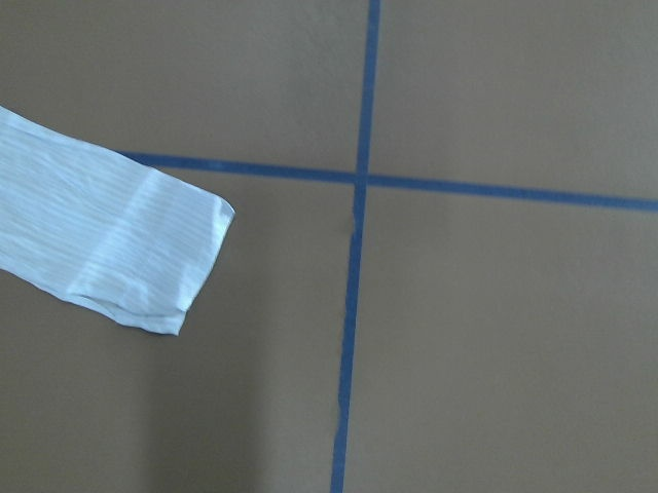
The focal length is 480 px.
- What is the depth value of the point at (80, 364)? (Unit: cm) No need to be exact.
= 37
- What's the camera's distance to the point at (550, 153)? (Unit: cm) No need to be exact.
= 40
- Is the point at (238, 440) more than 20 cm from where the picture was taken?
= Yep
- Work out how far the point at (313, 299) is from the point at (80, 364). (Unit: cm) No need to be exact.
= 19
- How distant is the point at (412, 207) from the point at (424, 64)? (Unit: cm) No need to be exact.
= 12
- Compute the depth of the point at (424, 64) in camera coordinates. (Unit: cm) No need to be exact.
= 41
